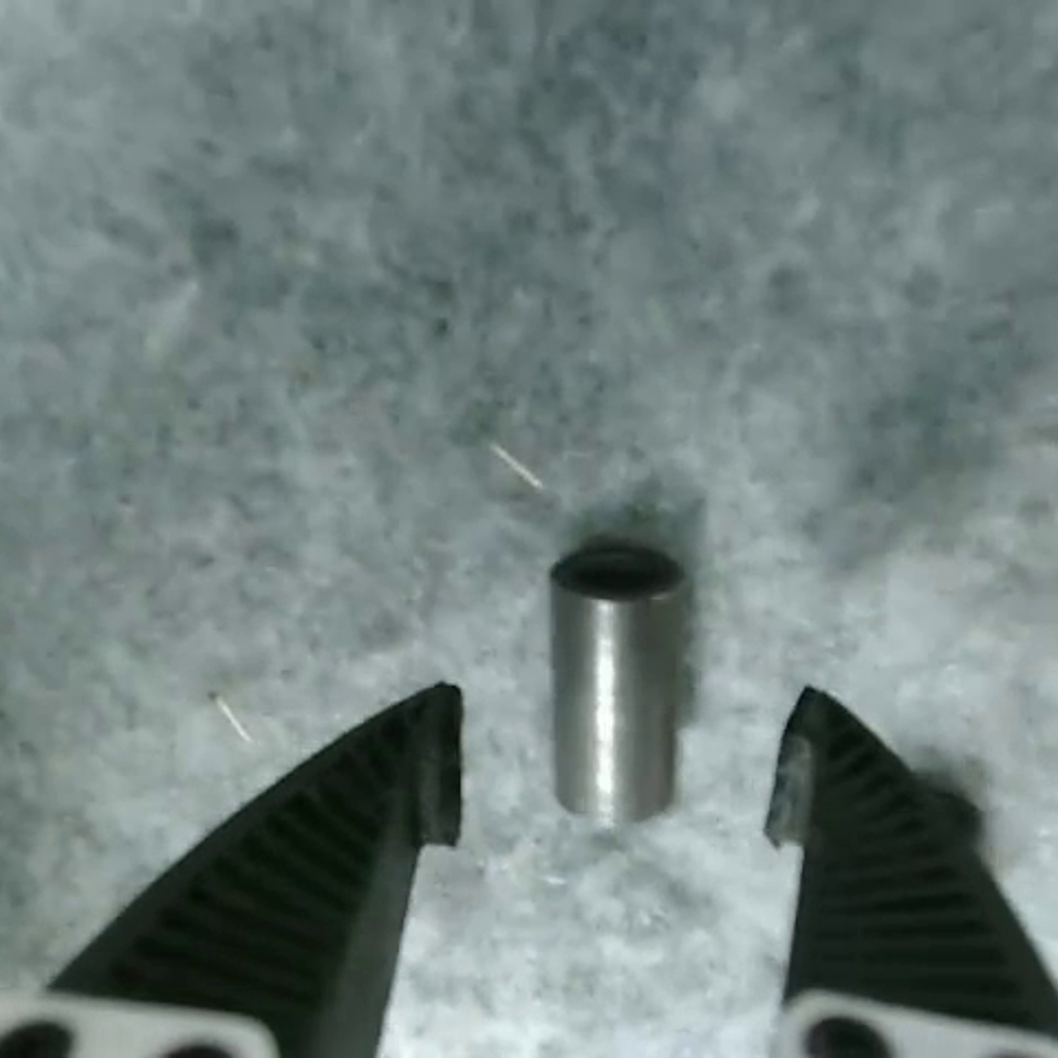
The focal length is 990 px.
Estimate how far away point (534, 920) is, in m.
0.156
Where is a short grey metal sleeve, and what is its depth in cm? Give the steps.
Pixel: (618, 679)
Opposite edges: (617, 543), (617, 825)
Apparent span = 825 - 543 = 282 px
Actual span: about 3.9 cm
Distance = focal length * actual span / apparent span = 990 * 3.9 / 282 = 13.7 cm
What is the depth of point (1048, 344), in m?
0.134
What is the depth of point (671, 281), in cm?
12.7
